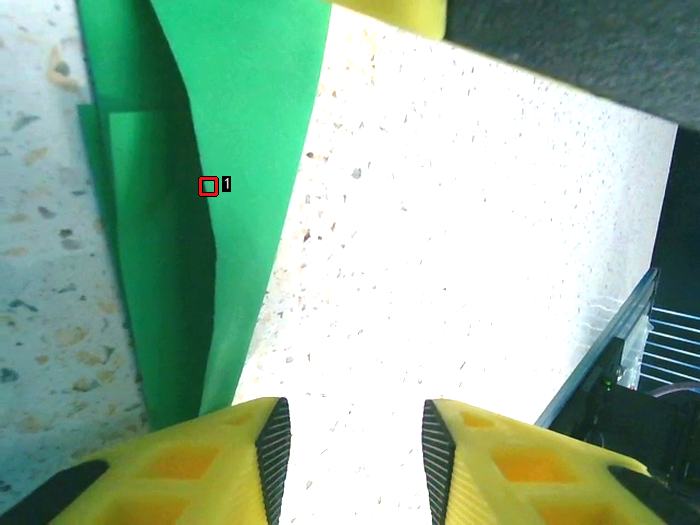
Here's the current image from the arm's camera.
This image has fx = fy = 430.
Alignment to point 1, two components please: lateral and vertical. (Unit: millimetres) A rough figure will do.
28 left, 49 up
